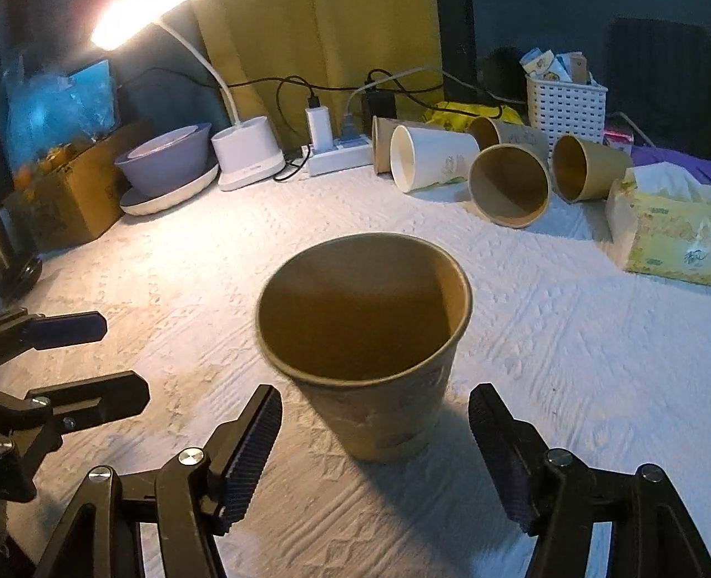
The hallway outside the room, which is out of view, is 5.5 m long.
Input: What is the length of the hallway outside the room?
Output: The hallway is 5.5 m long.
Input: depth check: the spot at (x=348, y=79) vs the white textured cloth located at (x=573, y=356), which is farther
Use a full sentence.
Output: Of the spot at (x=348, y=79) and the white textured cloth located at (x=573, y=356), the one farther from the camera is the spot at (x=348, y=79).
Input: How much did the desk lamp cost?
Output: The photo doesn't show the lamp's price, so I can't tell.
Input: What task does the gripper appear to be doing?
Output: Picking up a paper cup
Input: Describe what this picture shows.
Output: Black gripper fingers are on either side of an upright brown cup on a white textured cloth, with a lit lamp, bowls, more cups lying on their sides, a white basket and a tissue pack behind it.
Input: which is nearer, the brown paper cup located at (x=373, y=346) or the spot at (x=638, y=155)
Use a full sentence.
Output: Looking at the brown paper cup located at (x=373, y=346) and the spot at (x=638, y=155), the camera sits closer to the brown paper cup located at (x=373, y=346).
